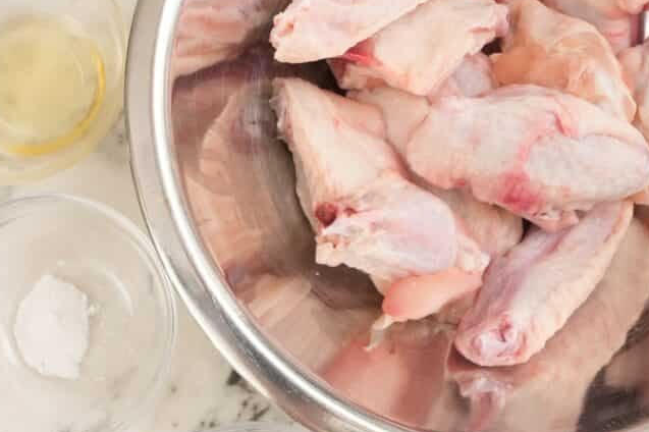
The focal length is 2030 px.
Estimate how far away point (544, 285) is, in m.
0.664
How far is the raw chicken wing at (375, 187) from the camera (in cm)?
66.2
